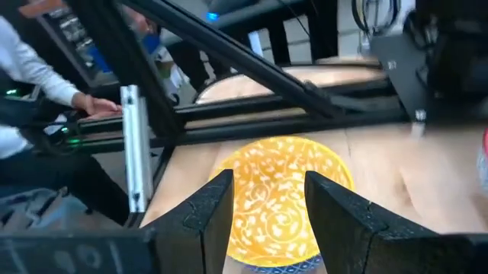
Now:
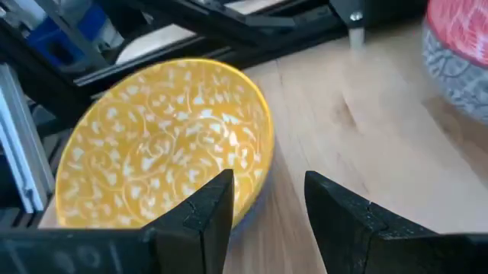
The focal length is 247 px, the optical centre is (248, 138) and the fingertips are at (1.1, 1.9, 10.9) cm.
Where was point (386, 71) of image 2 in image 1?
[440, 164]
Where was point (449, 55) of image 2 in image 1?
out of view
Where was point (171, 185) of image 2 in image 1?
[264, 223]
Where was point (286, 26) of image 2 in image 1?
[360, 109]
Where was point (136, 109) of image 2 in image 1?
[249, 164]
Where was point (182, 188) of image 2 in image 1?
[272, 227]
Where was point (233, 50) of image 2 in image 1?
[310, 116]
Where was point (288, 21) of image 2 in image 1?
[362, 105]
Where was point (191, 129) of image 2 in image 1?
[282, 186]
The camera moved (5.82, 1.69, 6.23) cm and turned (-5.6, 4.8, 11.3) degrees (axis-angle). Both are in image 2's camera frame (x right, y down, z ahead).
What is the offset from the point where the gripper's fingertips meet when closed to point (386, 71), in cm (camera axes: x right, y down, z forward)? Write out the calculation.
Same point in image 1: (440, 164)
Lens distortion: small
Corrected for the turn = (440, 164) rotated by (5.6, -4.8, -11.3) degrees = (408, 105)
Shift in y = 105 - 71 = 34 px
Pixels from centre = 105 - 138 = -33 px
Depth = (focal length * move down - pixels from centre * move ahead) / shift = (247 * 1.69 - (-33) * 6.23) / 34 = (417.43 - (-205.59)) / 34 = 623.02 / 34 = 18.3 cm
Right of the camera ≈ 10.4 cm
Down from the camera ≈ -5.1 cm
From the fingertips = (right, down, depth) - fingertips = (10.4, -5.1, 18.3) - (1.1, 1.9, 10.9) = (9.3, -7.0, 7.4) cm
Is that point where the fingertips would close? no
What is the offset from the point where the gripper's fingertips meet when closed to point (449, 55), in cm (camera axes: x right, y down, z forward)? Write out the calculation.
Same point in image 1: out of view, so can't triangulate
Depth ≈ 11.4 cm
Right of the camera = (x - centre x) * depth / focal length = (449 - 248) * 11.4 / 247 = 9.3 cm
Down from the camera = (y - centre y) * depth / focal length = (55 - 138) * 11.4 / 247 = -3.8 cm
From the fingertips = (right, down, depth) - fingertips = (9.3, -3.8, 11.4) - (1.1, 1.9, 10.9) = (8.2, -5.7, 0.5) cm
Is that point where the fingertips would close? no
